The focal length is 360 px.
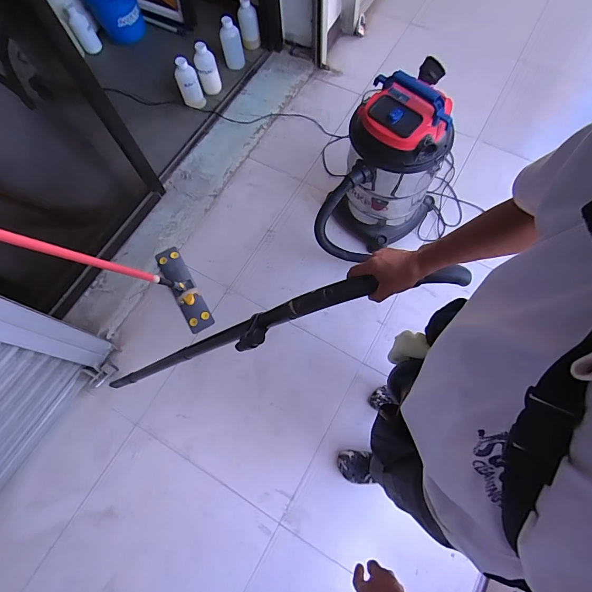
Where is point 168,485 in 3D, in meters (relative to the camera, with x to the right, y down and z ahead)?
(-0.440, 0.653, 1.251)

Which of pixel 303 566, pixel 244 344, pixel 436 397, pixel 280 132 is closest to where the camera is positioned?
pixel 436 397

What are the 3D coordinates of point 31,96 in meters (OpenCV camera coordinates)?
(-1.228, -0.929, 1.684)

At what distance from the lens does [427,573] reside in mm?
1112

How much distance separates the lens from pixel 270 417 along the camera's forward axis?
1.309 metres

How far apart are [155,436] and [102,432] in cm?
20.2

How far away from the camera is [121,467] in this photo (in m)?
1.278

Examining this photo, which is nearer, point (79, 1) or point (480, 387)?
point (480, 387)

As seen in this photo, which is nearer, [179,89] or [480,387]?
[480,387]

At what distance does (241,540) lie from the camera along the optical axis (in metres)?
1.177

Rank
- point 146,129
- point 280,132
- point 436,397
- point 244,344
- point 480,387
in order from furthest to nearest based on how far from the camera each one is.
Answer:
point 280,132 > point 146,129 > point 244,344 > point 436,397 > point 480,387

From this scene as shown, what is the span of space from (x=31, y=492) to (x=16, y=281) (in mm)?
915

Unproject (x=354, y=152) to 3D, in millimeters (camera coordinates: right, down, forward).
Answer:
(185, -457, 1152)

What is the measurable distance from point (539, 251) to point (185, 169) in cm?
165.8

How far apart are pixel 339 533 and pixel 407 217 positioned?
1156mm

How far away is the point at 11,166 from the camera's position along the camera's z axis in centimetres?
212.8

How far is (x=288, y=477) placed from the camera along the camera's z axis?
1.233m

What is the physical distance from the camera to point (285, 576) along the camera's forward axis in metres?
1.137

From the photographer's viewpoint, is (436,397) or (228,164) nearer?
(436,397)

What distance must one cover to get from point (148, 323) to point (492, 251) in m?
1.284

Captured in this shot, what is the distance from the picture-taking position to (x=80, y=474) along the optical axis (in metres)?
1.284

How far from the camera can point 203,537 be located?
120.3 cm

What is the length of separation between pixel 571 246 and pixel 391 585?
1.733 ft
